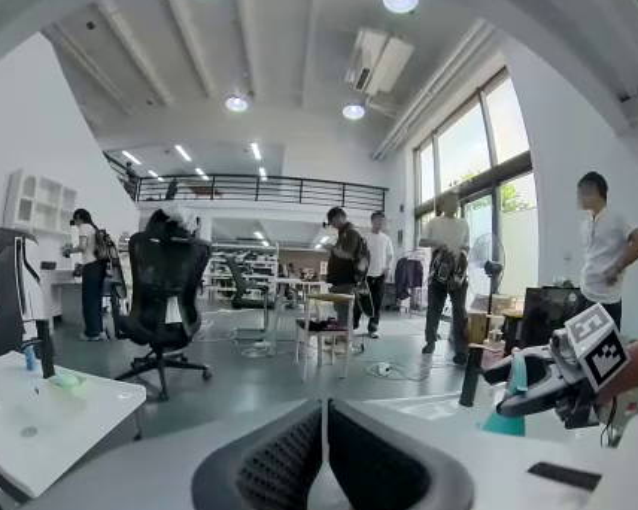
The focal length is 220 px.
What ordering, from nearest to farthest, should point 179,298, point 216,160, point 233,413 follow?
point 233,413 → point 179,298 → point 216,160

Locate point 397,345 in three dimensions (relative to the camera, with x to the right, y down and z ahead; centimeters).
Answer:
(98.6, 111.4, 257.6)

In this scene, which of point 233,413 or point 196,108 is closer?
point 233,413

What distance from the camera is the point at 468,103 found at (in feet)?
12.35

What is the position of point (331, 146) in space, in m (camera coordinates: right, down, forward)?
(0.368, -3.305, 6.700)

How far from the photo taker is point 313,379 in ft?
5.35

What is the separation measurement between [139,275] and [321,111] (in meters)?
7.25

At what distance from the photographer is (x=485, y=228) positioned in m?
3.46

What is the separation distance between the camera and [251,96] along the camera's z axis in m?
6.12

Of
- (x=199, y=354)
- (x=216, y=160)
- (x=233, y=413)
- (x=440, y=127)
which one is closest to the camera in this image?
(x=233, y=413)

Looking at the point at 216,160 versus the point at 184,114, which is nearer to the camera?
the point at 184,114

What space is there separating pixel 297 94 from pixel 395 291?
20.496 feet

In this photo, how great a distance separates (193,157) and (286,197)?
4047mm

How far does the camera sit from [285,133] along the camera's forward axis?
258.93 inches

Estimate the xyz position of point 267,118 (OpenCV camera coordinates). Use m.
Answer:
(-1.557, -4.199, 6.488)

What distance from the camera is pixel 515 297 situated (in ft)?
8.42

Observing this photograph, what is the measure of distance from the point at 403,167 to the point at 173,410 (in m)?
6.86

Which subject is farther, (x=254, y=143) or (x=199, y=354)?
(x=254, y=143)

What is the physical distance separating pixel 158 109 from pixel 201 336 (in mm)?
7504

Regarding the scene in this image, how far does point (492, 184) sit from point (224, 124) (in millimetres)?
7107

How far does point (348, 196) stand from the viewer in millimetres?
6633

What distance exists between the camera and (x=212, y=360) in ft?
6.05

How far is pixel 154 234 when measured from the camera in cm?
111.9
